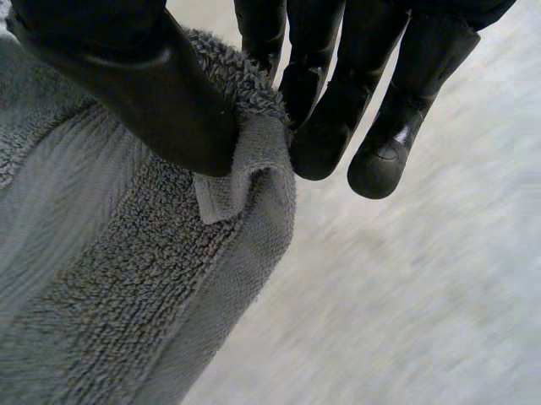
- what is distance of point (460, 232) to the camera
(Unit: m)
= 0.514
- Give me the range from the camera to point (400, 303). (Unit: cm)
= 49.7
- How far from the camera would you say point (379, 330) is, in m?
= 0.490
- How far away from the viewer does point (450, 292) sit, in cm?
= 49.5
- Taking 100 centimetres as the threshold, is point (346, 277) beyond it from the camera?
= No.
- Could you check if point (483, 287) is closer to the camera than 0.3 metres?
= No.
